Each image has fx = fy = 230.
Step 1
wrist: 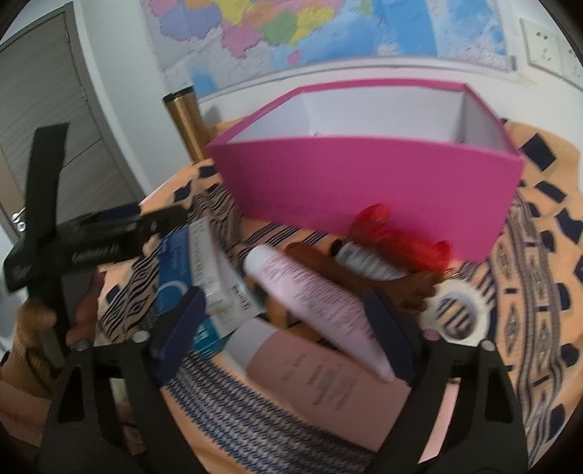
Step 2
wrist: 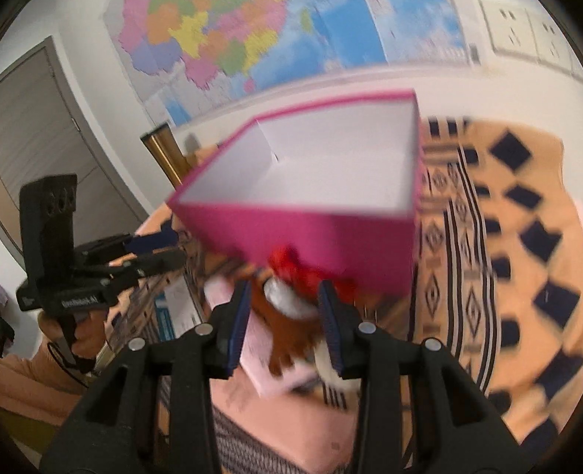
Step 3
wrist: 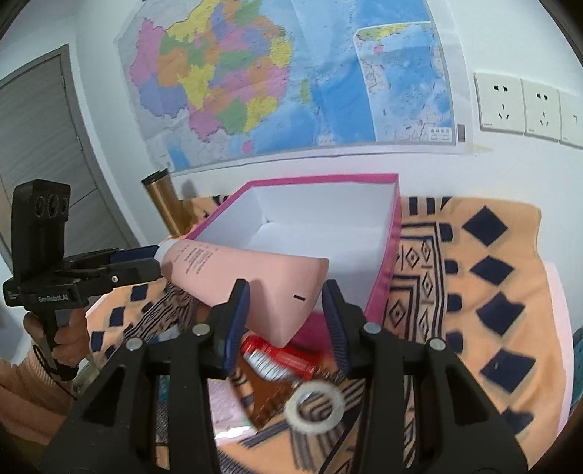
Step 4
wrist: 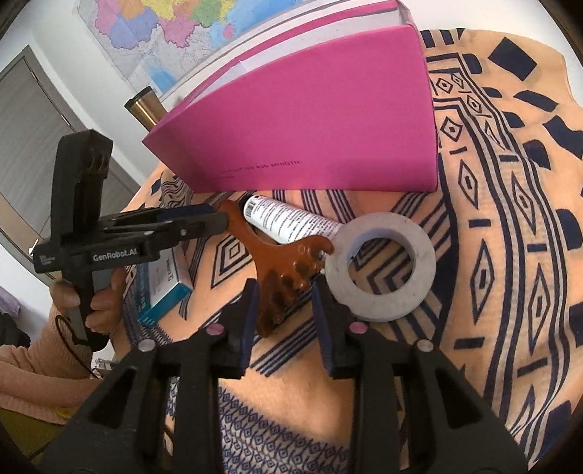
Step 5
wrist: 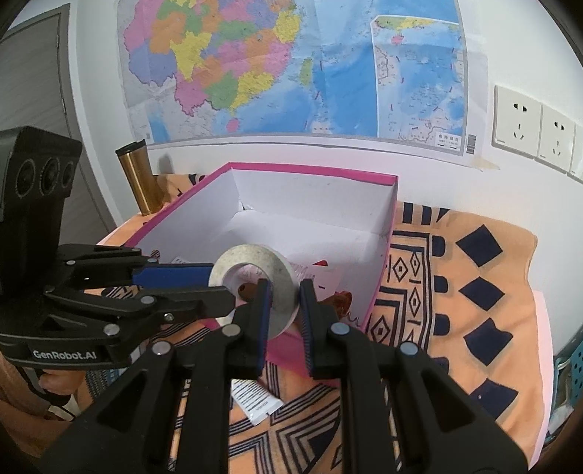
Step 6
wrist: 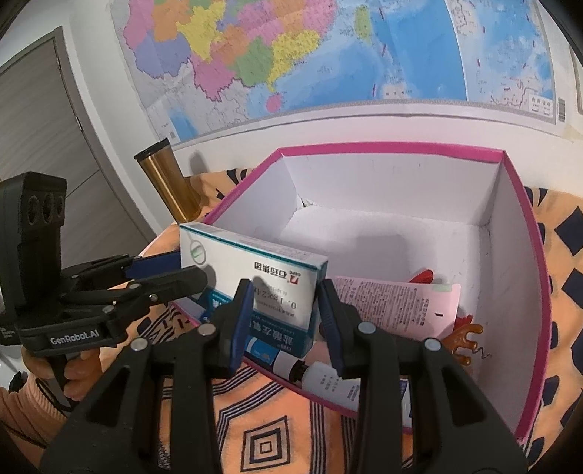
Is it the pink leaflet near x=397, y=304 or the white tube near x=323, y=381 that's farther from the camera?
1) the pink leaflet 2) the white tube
1
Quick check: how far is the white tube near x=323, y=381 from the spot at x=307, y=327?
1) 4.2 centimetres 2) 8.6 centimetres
1
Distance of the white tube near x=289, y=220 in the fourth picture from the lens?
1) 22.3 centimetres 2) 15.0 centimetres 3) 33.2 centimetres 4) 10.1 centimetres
2
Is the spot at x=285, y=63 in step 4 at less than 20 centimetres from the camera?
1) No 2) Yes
2
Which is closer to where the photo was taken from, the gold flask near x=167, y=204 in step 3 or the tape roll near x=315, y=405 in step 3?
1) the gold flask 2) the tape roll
2
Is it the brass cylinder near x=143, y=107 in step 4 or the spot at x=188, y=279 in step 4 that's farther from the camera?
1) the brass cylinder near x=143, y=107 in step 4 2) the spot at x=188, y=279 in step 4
1
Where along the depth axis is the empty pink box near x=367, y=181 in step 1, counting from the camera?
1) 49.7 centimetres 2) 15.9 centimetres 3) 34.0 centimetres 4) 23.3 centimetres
2
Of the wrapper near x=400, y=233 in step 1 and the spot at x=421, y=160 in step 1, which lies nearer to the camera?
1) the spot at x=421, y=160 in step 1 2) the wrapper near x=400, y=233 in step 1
1
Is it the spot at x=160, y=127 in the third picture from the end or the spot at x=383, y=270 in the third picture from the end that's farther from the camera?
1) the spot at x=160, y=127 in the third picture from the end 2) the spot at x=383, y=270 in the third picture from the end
1
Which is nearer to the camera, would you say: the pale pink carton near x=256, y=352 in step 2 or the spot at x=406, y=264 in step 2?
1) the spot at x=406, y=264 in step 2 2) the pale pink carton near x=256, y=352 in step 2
1
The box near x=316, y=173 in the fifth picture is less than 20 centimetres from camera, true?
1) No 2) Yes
1
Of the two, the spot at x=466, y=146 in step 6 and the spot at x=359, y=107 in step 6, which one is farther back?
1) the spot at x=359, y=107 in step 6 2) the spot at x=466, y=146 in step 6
1
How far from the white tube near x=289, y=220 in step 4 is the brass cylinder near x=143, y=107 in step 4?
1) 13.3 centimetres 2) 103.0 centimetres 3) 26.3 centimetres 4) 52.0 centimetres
4
